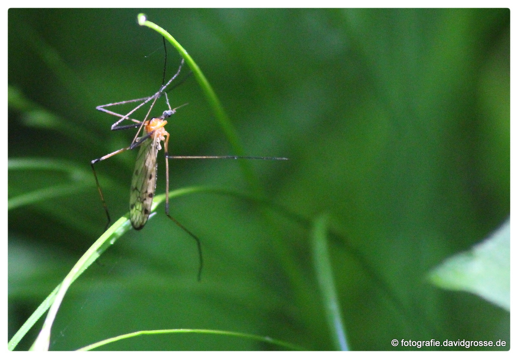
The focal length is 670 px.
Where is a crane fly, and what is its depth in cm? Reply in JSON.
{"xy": [149, 159], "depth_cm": 9.7}
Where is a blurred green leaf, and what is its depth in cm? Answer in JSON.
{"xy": [480, 269], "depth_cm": 8.3}
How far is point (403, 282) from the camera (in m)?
0.120
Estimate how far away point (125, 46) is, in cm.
12.9
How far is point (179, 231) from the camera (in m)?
0.130
